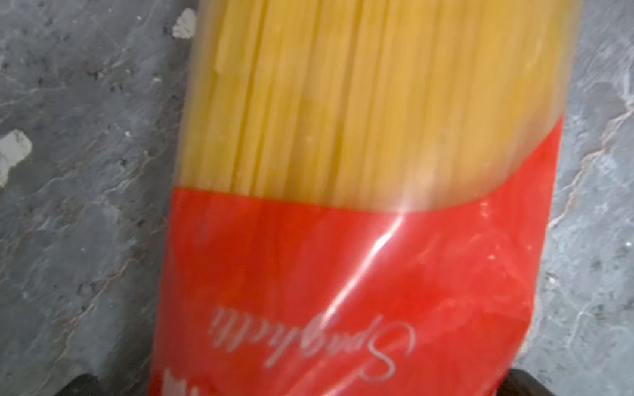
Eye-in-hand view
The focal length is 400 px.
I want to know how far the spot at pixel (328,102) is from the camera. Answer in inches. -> 2.8
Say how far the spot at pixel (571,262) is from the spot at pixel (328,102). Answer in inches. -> 3.2
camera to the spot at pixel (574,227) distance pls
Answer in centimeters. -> 10.8
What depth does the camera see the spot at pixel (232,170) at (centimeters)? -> 7.0
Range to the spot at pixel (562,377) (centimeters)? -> 10.8
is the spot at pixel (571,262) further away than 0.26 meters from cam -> nope
